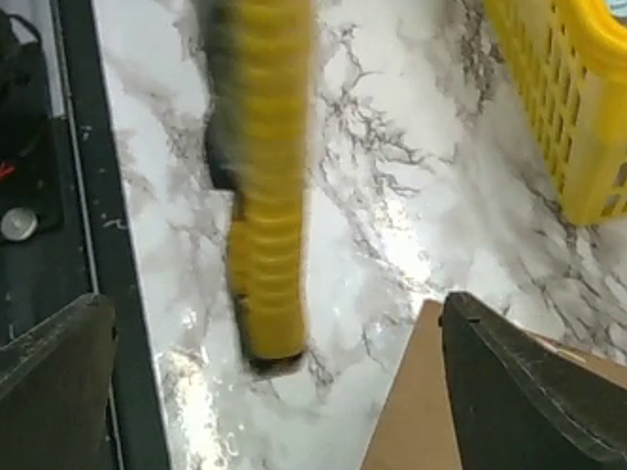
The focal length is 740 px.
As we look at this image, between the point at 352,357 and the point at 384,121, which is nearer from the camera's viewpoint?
the point at 352,357

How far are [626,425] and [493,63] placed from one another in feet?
1.779

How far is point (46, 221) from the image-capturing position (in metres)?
0.582

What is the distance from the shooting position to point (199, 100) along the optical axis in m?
0.619

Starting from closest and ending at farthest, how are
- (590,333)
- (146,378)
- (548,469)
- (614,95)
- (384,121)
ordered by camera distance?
1. (548,469)
2. (614,95)
3. (590,333)
4. (146,378)
5. (384,121)

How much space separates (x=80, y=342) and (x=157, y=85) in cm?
53.8

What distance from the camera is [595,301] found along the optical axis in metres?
0.495

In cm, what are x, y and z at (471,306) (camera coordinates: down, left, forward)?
(1.3, -2.8, 13.3)

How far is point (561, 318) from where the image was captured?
19.42 inches

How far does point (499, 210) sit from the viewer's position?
0.533m

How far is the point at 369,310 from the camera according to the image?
1.695 feet

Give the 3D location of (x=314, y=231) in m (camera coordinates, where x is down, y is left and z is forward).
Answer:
(-0.003, -0.001, 0.551)

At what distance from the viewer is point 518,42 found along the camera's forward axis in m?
0.504

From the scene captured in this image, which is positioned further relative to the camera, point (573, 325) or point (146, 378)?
point (146, 378)

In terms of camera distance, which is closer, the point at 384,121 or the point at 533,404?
the point at 533,404

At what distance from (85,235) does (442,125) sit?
291 millimetres

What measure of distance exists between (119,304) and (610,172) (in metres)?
0.350

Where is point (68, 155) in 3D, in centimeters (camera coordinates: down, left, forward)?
(-6.6, 20.4, 61.5)

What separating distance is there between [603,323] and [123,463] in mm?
332

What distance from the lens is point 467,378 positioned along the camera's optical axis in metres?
0.125

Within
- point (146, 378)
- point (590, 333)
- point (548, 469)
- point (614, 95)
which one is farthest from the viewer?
point (146, 378)

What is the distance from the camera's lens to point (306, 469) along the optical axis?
18.78 inches

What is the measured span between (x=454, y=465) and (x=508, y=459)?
288mm
